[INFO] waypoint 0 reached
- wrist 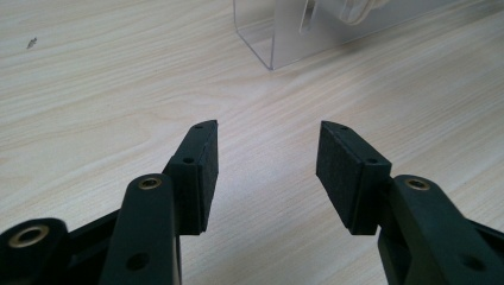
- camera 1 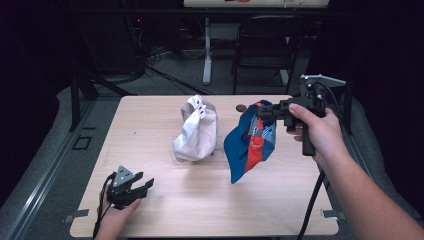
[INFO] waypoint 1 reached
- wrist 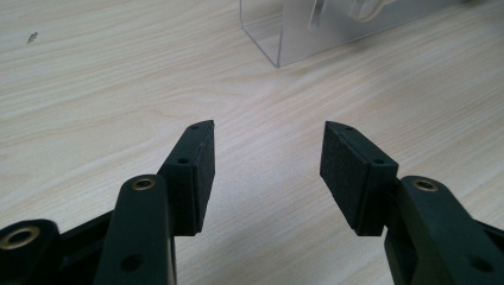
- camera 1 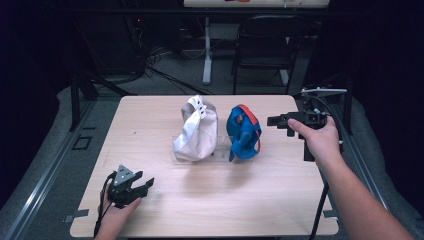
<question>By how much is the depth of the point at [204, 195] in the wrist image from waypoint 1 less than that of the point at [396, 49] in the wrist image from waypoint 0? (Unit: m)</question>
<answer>0.148 metres.</answer>
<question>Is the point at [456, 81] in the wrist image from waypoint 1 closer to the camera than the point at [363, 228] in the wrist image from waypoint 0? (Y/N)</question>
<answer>N.</answer>
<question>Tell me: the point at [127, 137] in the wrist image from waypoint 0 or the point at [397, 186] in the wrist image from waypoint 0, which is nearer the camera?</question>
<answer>The point at [397, 186] in the wrist image from waypoint 0.</answer>
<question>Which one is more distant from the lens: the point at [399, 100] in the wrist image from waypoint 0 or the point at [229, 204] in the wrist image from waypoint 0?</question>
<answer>The point at [399, 100] in the wrist image from waypoint 0.</answer>
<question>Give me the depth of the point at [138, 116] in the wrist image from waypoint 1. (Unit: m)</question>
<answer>About 0.178 metres.</answer>
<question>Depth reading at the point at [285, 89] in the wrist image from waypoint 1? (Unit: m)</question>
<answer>About 0.195 metres.</answer>
